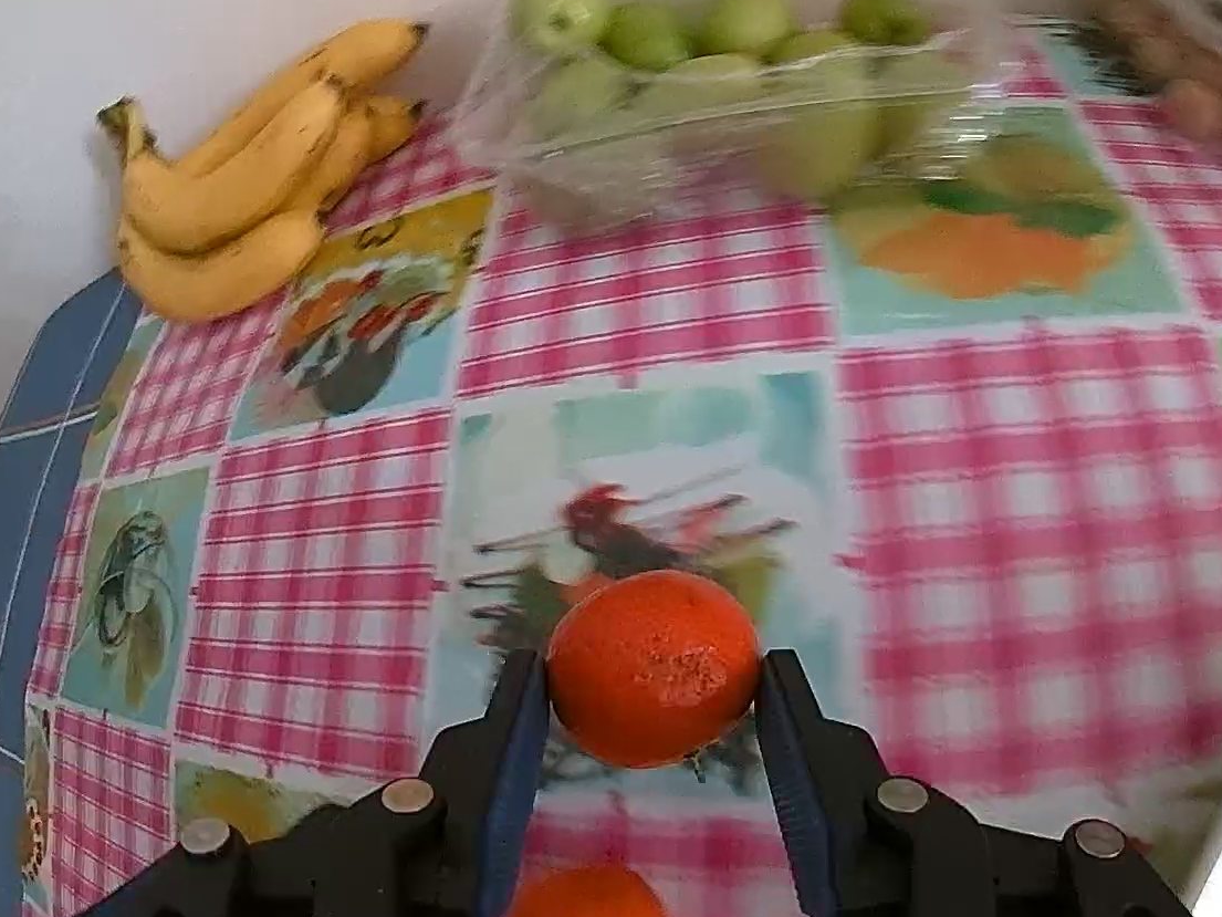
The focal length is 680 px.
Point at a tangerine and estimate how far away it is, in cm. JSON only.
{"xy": [650, 665], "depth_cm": 10.8}
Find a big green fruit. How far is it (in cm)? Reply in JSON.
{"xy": [559, 11], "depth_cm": 20.7}
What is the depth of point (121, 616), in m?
0.241
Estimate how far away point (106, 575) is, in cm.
25.5
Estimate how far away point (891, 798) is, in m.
0.075
